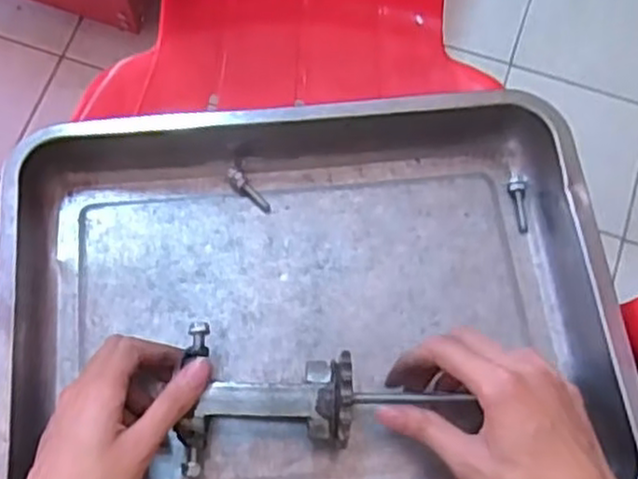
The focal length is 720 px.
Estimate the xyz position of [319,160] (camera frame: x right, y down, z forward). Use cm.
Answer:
(0.0, -6.0, 55.1)

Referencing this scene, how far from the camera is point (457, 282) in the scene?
51.3 centimetres

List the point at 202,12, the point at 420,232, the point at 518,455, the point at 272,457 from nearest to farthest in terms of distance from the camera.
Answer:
1. the point at 518,455
2. the point at 272,457
3. the point at 420,232
4. the point at 202,12

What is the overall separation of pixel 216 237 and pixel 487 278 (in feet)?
0.633

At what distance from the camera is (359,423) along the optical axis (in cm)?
47.1

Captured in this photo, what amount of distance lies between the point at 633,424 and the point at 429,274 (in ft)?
0.511

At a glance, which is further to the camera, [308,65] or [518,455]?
[308,65]

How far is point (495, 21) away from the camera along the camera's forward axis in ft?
3.591

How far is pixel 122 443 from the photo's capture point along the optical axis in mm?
383

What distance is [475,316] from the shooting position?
1.655 ft

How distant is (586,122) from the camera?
1.044 metres

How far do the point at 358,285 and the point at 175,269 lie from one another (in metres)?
0.130

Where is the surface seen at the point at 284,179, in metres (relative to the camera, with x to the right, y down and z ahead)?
(-0.026, -0.044, 0.536)

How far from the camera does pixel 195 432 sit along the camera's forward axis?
16.92 inches

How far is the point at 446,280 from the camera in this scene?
1.687 ft

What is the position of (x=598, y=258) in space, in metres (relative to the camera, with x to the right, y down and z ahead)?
(0.177, 0.012, 0.477)

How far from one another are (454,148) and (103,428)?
12.68 inches

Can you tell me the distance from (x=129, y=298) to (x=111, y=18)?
23.21 inches

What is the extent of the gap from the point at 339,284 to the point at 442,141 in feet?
0.438

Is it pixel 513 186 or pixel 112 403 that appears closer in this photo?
pixel 112 403

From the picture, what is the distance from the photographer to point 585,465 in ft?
1.283

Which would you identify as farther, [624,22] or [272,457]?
[624,22]

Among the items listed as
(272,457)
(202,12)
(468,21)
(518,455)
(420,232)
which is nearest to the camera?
(518,455)
